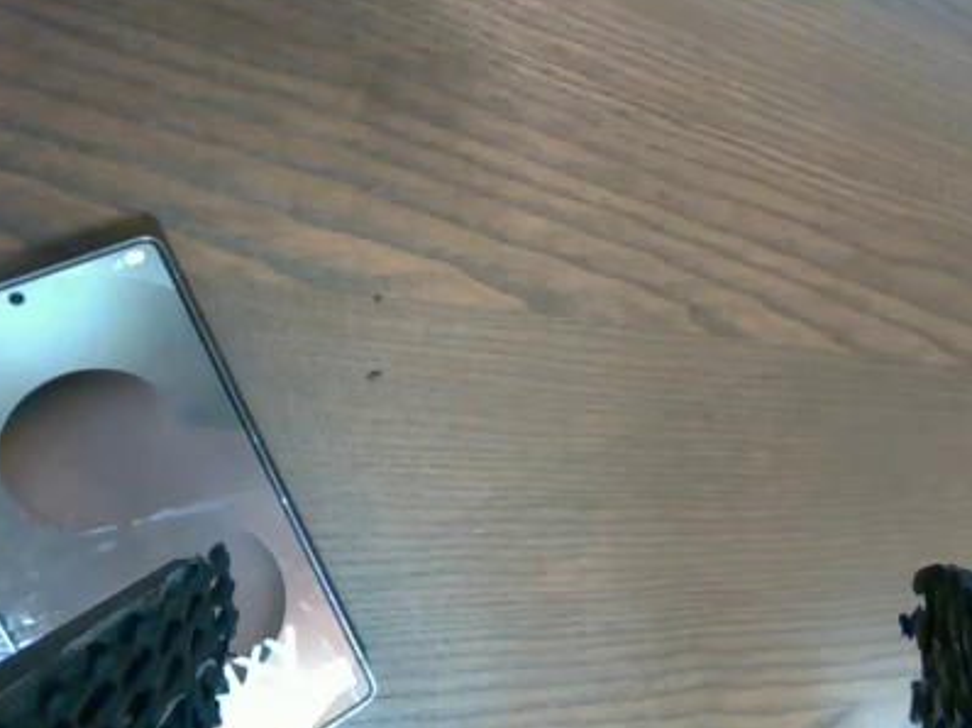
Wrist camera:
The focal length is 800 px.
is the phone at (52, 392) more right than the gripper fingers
no
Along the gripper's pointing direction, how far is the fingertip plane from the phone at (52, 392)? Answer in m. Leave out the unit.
0.114
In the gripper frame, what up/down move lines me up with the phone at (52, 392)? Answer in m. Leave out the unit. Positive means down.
0.038
